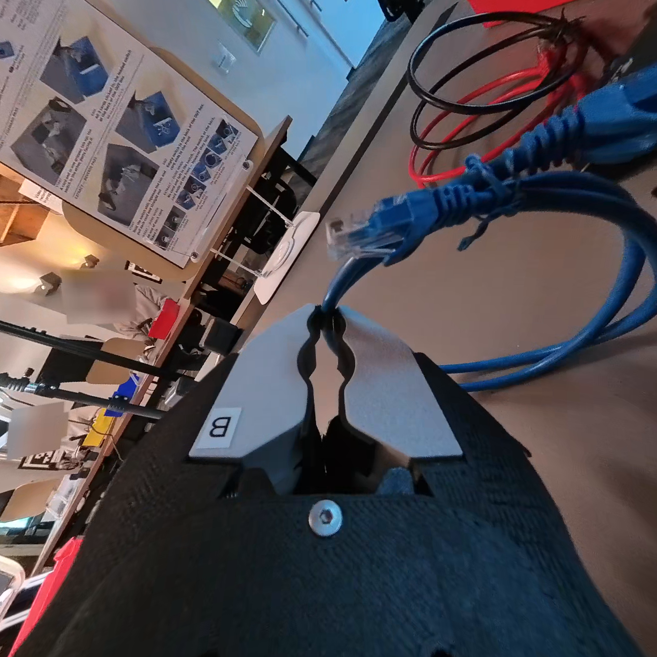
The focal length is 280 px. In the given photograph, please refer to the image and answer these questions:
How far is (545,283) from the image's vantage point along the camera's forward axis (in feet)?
0.59

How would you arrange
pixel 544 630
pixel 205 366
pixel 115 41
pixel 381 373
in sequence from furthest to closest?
pixel 205 366
pixel 115 41
pixel 381 373
pixel 544 630

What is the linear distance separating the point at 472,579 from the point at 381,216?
7.4 cm

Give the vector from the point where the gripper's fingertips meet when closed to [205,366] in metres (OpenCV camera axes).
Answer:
(-0.332, 0.113, 0.603)

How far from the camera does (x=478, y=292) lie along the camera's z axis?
216 mm

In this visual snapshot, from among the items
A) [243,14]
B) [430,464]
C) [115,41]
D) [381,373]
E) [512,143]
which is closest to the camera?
[430,464]

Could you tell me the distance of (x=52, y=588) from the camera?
53.1 centimetres

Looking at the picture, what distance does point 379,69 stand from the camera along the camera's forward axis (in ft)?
10.49

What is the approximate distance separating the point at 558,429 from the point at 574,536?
47 millimetres

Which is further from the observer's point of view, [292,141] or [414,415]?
[292,141]

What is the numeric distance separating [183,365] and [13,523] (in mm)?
5771

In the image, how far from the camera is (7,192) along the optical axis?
4289 mm

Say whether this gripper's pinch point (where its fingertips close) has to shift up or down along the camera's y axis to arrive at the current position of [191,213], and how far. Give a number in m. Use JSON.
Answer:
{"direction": "up", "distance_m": 0.205}

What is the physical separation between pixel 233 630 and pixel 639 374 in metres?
0.19

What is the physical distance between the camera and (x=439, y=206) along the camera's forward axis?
0.07 metres

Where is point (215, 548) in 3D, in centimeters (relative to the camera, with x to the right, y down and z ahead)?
(-1.9, 3.6, 4.6)

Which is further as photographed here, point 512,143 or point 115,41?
point 115,41

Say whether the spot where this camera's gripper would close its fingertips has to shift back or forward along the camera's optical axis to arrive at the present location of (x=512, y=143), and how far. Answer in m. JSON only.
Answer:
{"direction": "forward", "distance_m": 0.103}

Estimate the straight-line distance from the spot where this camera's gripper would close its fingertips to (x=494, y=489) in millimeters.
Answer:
103

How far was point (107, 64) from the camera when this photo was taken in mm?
441

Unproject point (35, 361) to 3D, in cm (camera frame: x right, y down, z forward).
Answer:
(-424.3, 48.4, 399.5)

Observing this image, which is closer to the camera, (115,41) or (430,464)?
(430,464)

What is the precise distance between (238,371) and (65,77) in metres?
0.67

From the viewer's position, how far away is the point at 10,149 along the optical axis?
44.9cm

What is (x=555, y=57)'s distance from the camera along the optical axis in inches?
9.06

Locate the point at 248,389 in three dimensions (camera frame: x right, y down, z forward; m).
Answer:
(-0.024, 0.018, 0.081)

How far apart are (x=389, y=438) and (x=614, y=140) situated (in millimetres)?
87
